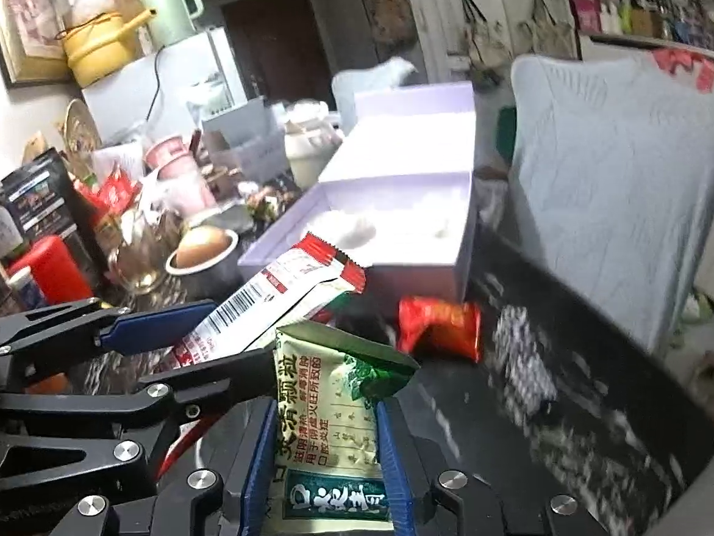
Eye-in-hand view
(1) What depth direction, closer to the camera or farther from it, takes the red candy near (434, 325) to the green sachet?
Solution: Closer.
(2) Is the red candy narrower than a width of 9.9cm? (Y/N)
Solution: Y.
